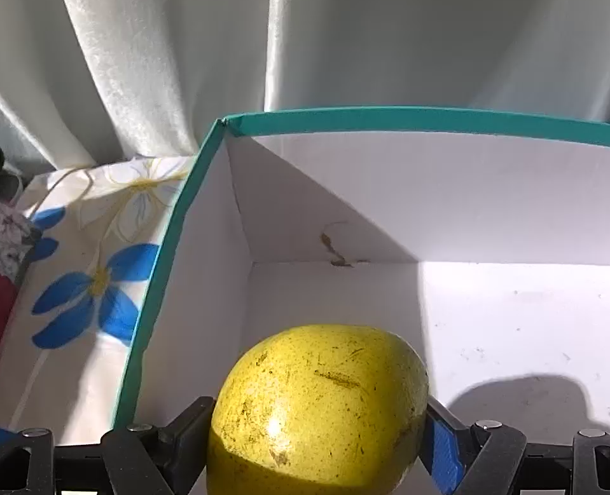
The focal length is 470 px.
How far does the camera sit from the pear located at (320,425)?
It's about 100 millimeters away.

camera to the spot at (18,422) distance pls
232 millimeters from the camera.

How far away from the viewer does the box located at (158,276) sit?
I'd say 158 millimeters.

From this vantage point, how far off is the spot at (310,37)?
Close to 307 millimeters.

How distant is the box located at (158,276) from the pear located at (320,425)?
approx 84 millimeters

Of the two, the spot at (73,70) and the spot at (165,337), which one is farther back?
The spot at (73,70) is more distant.

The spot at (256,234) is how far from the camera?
The camera is 282 millimeters from the spot at (256,234).

